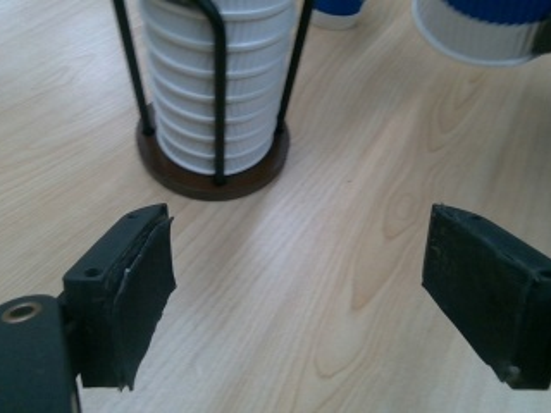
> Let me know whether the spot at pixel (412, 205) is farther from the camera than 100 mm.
Yep
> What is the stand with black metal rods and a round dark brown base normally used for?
Holding a stack of cups
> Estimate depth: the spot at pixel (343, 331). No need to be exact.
203 mm
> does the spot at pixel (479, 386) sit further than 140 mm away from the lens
Yep
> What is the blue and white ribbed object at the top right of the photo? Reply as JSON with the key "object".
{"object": "cup"}
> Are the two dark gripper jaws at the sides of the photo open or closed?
Open
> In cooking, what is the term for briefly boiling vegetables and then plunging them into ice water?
Blanching
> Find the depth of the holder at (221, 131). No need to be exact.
196 mm
